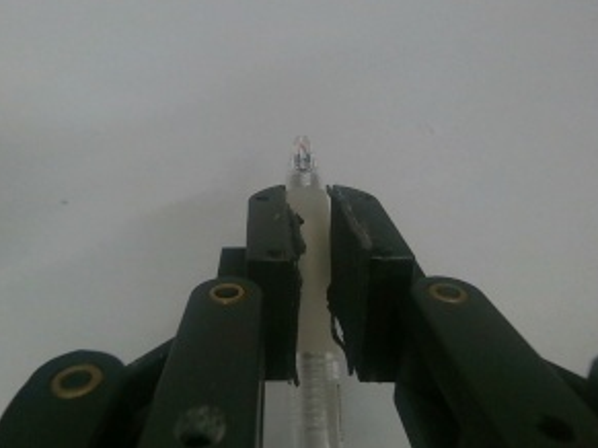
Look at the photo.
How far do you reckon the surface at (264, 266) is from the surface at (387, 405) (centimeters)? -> 5 cm.
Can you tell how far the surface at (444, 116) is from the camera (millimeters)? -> 165 mm.
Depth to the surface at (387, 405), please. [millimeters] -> 110 mm.
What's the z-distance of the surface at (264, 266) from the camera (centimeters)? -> 8 cm.
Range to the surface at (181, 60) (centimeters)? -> 16 cm.
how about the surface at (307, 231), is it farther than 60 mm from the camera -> Yes.
